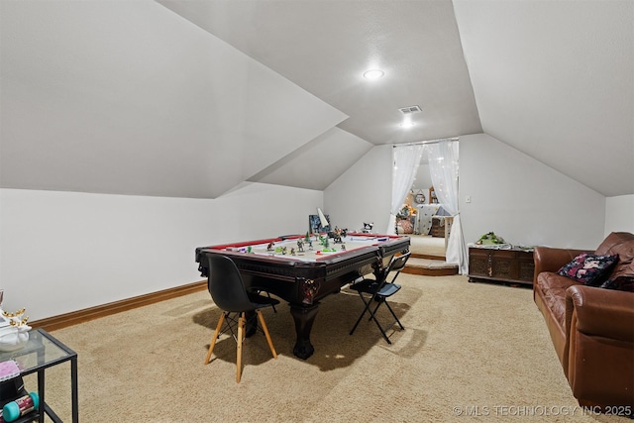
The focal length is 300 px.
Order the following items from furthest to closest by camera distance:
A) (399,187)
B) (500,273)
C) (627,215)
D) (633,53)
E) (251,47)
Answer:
(399,187)
(500,273)
(627,215)
(251,47)
(633,53)

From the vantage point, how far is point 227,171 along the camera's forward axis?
426cm

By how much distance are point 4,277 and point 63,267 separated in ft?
1.41

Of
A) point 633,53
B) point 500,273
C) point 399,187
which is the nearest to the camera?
point 633,53

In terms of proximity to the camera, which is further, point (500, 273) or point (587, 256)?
point (500, 273)

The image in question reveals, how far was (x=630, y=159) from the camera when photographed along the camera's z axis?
2.52 metres

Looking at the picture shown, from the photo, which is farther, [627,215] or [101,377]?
[627,215]

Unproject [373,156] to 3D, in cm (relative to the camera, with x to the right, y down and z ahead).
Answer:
(123, -119, 641)

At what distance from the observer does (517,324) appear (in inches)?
123

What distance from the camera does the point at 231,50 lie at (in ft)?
8.64

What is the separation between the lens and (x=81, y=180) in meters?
3.06

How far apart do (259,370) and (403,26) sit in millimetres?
2823

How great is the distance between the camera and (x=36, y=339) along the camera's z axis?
160 cm

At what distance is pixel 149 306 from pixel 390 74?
152 inches

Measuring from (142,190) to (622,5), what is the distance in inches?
167

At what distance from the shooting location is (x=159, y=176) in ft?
11.9

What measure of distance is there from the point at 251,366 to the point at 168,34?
102 inches

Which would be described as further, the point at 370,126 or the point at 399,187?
the point at 399,187

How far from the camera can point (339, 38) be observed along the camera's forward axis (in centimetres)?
242

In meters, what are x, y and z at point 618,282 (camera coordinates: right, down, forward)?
(2.00, 0.47, 1.97)

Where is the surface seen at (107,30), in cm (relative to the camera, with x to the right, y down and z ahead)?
(-144, -125, 205)

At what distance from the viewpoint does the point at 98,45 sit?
2102 millimetres

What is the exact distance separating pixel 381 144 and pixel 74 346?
18.7 feet
